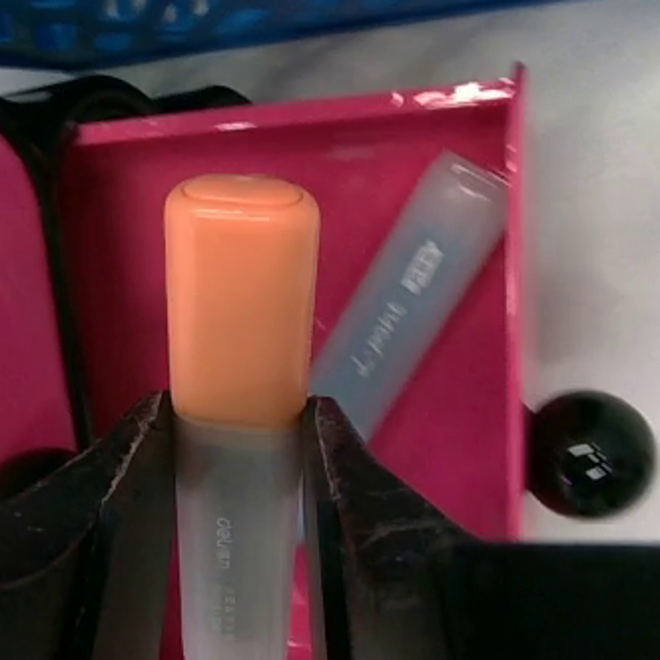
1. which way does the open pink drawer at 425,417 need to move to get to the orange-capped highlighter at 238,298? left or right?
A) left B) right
A
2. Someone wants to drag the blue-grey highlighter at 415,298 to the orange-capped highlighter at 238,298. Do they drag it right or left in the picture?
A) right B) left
B
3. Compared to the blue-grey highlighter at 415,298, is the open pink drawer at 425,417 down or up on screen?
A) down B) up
A
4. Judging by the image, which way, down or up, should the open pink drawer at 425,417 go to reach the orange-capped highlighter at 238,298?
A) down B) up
B
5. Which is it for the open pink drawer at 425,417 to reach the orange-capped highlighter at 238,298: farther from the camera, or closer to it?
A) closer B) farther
A
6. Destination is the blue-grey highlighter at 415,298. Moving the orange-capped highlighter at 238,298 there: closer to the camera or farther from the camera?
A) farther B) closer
A
